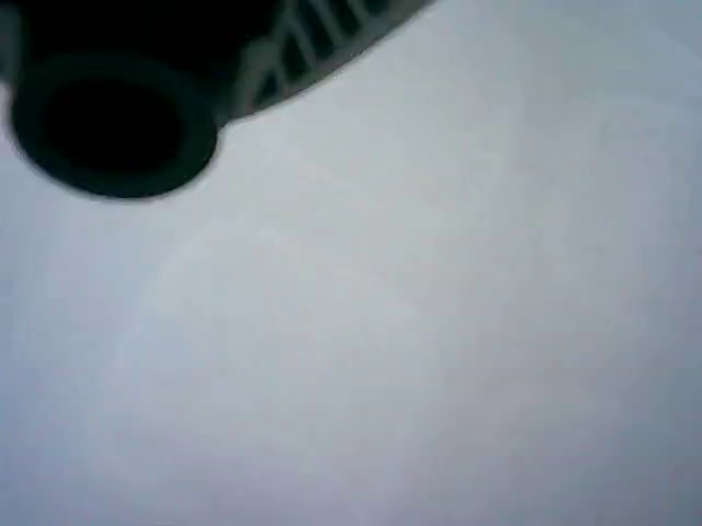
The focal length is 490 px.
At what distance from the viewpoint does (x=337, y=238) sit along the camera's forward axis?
224 mm

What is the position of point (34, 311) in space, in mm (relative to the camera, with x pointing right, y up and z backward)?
(-155, -23, -235)

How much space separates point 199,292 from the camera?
9.12 inches

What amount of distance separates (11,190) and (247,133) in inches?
4.32

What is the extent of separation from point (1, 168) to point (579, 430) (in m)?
0.30

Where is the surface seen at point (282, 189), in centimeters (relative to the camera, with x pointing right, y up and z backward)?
(-3.6, 3.3, -21.9)

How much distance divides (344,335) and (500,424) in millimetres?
91

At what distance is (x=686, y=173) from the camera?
0.21 m

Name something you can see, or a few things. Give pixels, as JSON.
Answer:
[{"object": "black sleeve", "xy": [111, 126]}]

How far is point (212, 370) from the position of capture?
0.792ft

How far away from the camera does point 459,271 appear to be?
0.747 feet

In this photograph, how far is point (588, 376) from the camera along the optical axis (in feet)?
0.79

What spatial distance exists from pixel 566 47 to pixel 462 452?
19.3 centimetres

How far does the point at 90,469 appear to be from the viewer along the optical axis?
0.26 meters

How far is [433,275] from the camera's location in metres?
0.23
